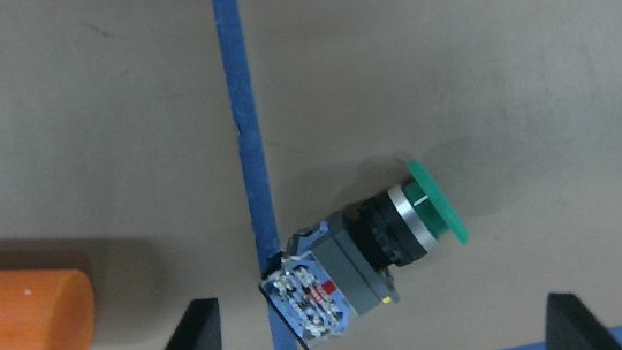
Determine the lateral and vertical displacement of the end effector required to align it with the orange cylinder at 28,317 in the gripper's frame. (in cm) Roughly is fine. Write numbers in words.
Left: twelve centimetres / down: two centimetres.
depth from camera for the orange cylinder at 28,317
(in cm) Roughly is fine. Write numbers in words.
Nineteen centimetres.
